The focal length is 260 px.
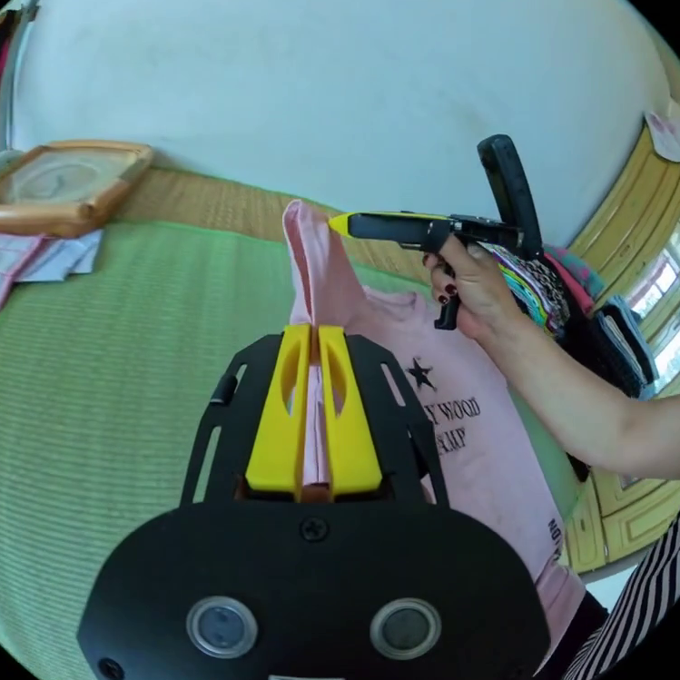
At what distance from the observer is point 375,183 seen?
746 millimetres

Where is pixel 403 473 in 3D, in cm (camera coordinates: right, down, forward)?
(1.8, 3.7, 6.5)

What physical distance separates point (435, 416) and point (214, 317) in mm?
401

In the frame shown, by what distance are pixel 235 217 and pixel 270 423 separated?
576 millimetres

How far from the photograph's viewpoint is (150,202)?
0.417 metres

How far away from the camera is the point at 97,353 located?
0.224 meters

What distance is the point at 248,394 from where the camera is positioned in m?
0.082

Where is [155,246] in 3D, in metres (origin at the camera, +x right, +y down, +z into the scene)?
(-0.323, -0.167, 0.360)

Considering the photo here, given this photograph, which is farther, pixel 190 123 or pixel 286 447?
pixel 190 123

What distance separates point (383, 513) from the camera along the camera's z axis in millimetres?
51

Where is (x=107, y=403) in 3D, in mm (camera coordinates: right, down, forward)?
(-255, 73, 204)

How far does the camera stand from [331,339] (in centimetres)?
11.4

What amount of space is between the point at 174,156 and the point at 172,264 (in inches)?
17.53

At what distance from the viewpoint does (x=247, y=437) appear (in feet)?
0.230

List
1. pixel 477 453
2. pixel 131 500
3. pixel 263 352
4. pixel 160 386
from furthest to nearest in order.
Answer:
pixel 477 453, pixel 160 386, pixel 131 500, pixel 263 352

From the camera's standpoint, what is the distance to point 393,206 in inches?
32.68

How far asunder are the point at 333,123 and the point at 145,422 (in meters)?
0.794

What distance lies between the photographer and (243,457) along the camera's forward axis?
65 millimetres

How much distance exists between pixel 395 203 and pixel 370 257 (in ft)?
1.030

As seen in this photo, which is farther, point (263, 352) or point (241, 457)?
point (263, 352)

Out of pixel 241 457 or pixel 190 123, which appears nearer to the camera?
pixel 241 457

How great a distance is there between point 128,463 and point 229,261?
0.361 metres

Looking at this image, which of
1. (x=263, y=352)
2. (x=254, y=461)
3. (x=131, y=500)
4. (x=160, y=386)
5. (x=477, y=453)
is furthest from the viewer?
(x=477, y=453)
